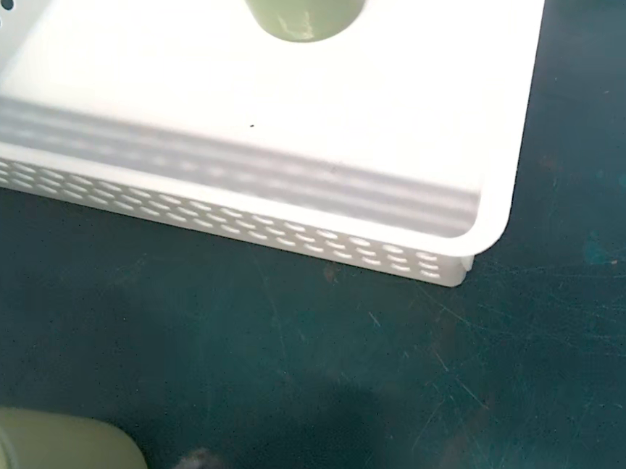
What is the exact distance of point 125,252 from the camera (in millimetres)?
305

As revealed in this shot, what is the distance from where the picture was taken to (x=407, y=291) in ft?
0.845

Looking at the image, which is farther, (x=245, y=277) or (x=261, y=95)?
(x=261, y=95)

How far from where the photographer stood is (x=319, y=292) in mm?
269

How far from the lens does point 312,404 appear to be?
250 mm

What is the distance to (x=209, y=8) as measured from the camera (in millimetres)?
358

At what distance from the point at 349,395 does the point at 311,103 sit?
0.542 ft

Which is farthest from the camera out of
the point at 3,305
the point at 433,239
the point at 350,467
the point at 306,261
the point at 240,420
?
the point at 3,305

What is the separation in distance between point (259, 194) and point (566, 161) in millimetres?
180

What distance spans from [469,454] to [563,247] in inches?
4.39

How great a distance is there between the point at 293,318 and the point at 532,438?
133 mm

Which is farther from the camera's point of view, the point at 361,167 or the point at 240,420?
the point at 361,167

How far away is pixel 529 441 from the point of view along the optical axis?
21.7cm

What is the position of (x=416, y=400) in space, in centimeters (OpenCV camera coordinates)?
(5.2, 7.6, 23.8)

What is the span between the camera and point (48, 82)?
0.359 meters

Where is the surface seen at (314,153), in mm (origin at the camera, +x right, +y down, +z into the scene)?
(4, -45, 299)

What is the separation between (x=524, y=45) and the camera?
203 millimetres

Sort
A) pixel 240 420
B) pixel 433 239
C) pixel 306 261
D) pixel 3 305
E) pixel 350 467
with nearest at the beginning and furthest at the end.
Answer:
pixel 433 239, pixel 350 467, pixel 240 420, pixel 306 261, pixel 3 305

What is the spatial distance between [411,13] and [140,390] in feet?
0.859

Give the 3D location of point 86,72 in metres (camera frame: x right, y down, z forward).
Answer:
(-0.137, -0.098, 0.356)

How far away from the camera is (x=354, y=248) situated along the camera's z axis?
232mm

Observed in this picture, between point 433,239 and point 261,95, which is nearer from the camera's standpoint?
point 433,239

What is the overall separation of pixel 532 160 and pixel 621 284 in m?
0.083
